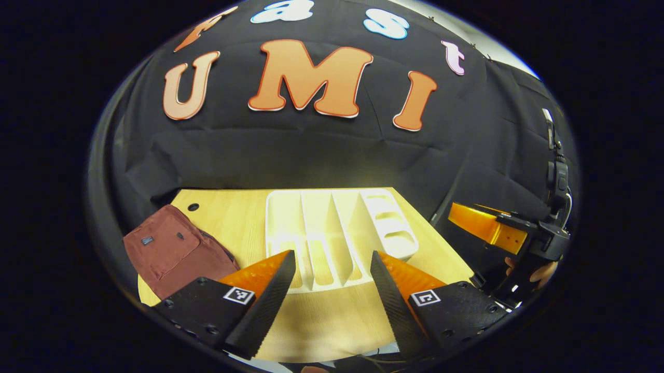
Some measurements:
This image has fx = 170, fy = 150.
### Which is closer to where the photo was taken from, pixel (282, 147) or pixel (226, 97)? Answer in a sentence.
Pixel (226, 97) is nearer the lens.

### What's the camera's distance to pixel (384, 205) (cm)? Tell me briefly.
Somewhere near 45.5 cm.

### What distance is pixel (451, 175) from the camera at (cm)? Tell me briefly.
Somewhere near 96.2 cm.

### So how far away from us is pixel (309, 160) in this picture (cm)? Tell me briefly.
Around 64.2 cm.

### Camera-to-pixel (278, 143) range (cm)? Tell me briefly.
Maybe 55.5 cm.

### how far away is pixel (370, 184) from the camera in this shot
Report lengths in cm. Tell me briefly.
81.1 cm or so.

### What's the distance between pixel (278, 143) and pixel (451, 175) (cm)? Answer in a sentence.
They're about 112.9 cm apart.

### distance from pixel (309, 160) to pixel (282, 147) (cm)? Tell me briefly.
Roughly 12.4 cm in a straight line.

